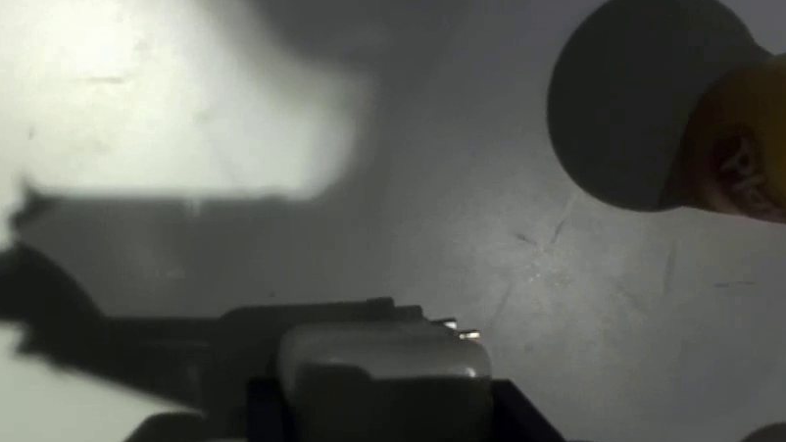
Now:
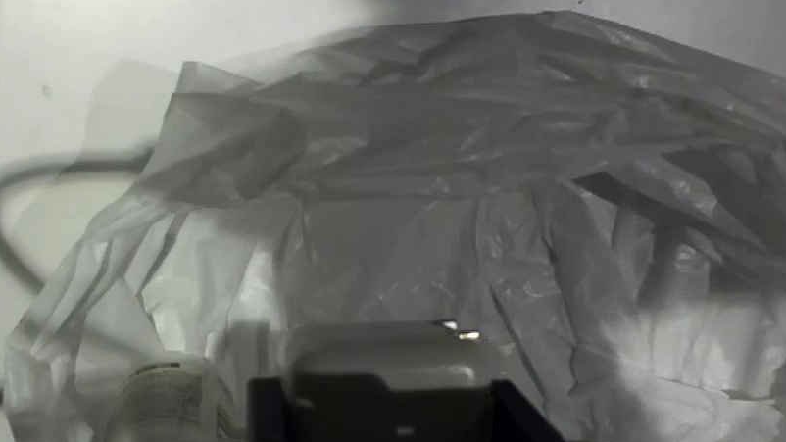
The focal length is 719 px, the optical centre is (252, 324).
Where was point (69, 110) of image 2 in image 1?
out of view
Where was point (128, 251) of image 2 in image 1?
out of view
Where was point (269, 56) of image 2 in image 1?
out of view
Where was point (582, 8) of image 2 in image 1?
out of view
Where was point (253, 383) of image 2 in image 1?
on the gripper
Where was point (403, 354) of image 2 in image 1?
moved
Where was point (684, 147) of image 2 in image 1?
out of view
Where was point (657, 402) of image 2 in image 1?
out of view
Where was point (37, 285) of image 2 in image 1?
out of view
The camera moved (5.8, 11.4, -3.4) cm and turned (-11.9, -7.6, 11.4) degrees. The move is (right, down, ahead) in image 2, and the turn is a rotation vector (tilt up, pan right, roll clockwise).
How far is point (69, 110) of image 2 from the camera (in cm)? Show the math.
In image 1: out of view, so can't triangulate
Depth ≈ 23.9 cm
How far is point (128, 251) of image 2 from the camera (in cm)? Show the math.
In image 1: out of view, so can't triangulate
Depth ≈ 23.6 cm
